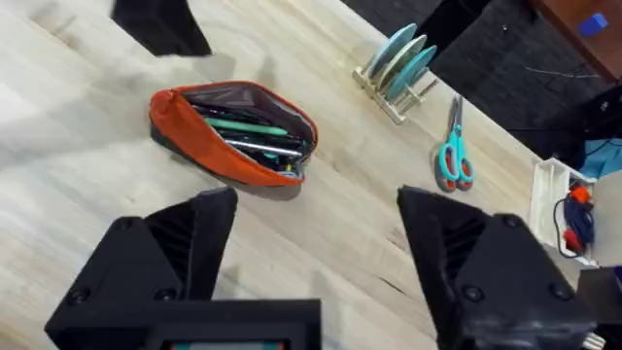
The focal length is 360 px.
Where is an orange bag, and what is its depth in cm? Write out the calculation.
Position in the image: (182, 131)
Edges: (153, 97), (309, 156)
Apparent span = sqrt((309 - 153)^2 + (156 - 97)^2) = 167 px
Physical span ≈ 21.7 cm
Depth = focal length * physical span / apparent span = 360 * 21.7 / 167 = 46.8 cm
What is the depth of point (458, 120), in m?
0.681
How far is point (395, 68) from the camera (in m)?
0.572
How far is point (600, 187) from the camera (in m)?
0.681
